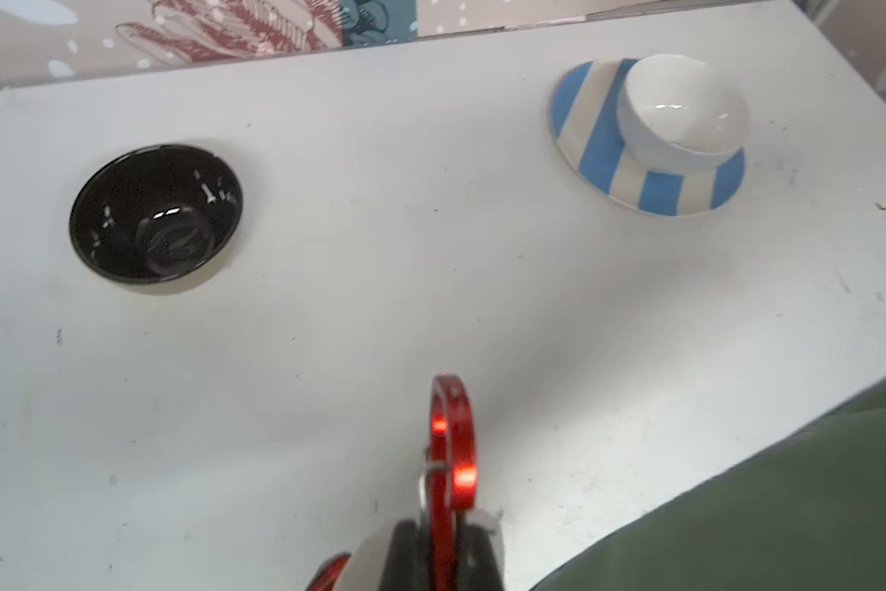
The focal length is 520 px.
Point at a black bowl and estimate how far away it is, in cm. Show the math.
Location: (155, 211)
Edge pixels: (144, 148), (168, 281)
Apparent size = √((168 - 144)² + (281 - 148)²) = 135 px
True size ≈ 9.8 cm
Depth = focal length × true size / apparent size = 520 × 9.8 / 135 = 37.7 cm
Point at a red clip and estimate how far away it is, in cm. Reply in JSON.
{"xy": [449, 440], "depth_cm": 8.6}
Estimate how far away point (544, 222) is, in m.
0.478
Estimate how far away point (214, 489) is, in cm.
34.2
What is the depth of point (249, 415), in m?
0.367
